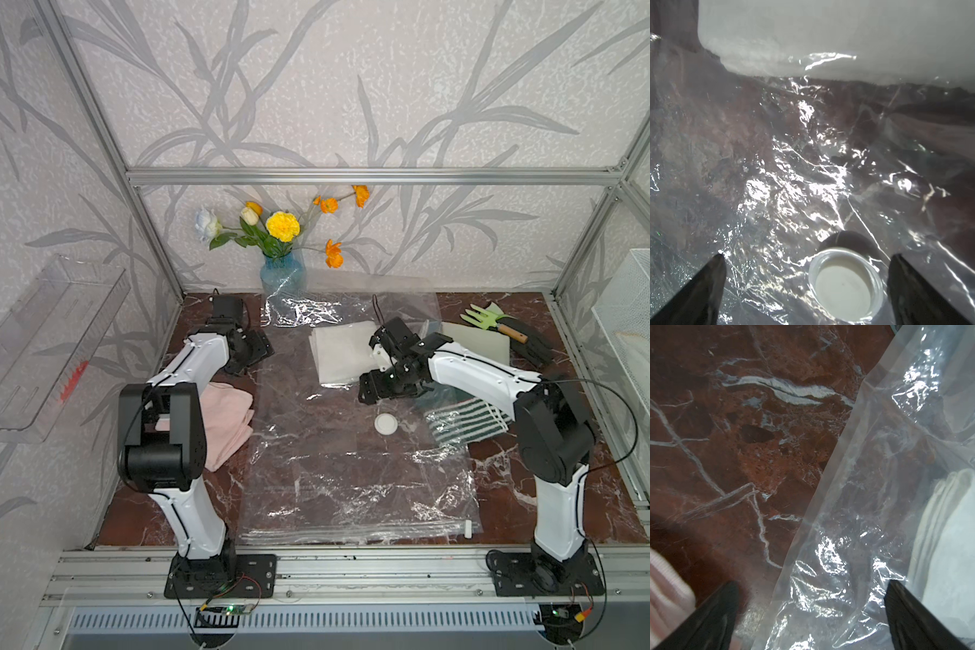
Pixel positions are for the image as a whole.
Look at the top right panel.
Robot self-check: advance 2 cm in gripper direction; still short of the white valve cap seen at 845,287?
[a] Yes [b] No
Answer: [a] Yes
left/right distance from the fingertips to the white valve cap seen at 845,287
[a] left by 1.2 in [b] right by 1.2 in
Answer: [b] right by 1.2 in
